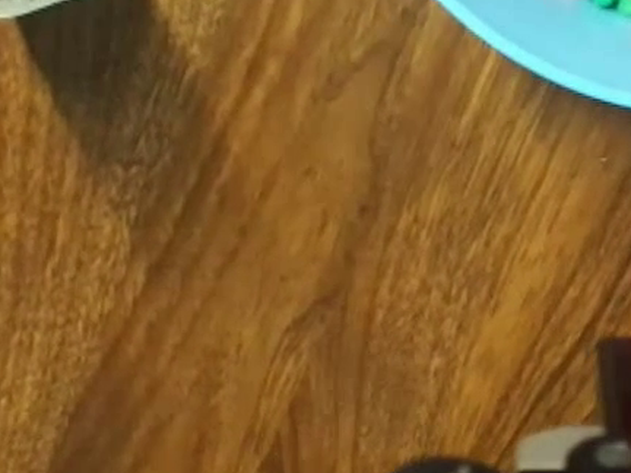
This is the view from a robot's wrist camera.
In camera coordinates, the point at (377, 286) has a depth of 13.4 inches.
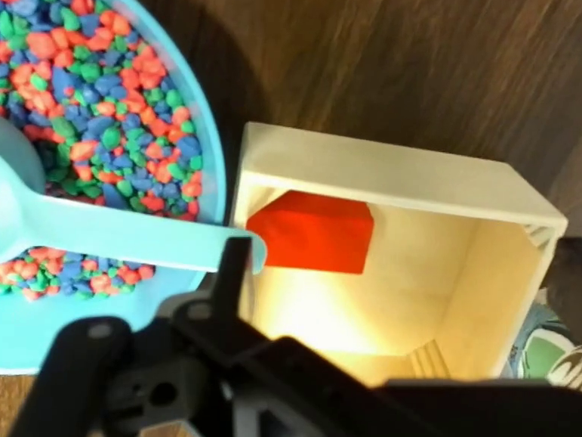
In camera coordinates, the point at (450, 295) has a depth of 12.2 inches.
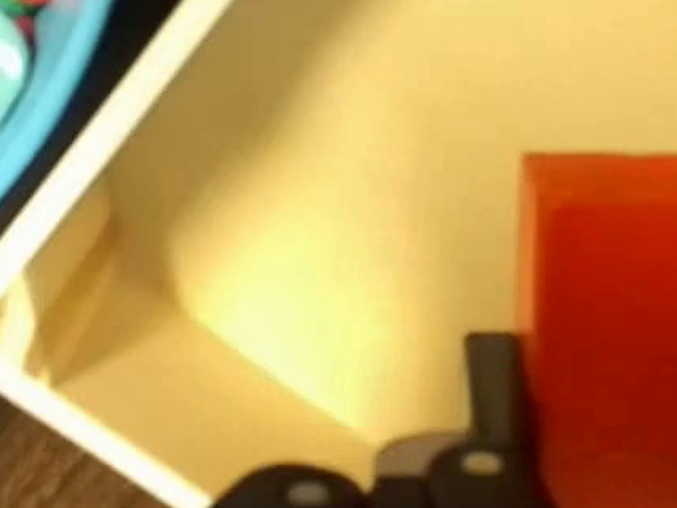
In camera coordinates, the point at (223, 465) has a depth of 8.1 inches.
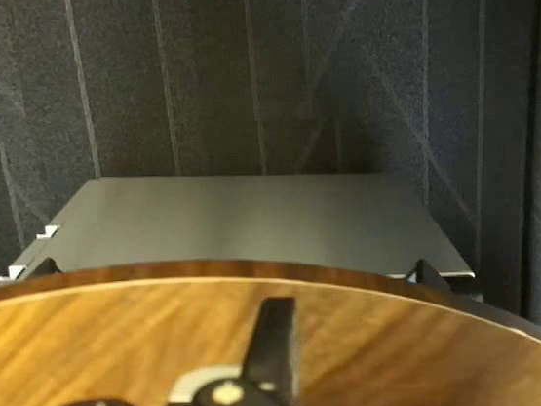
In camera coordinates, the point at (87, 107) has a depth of 52.2 inches.
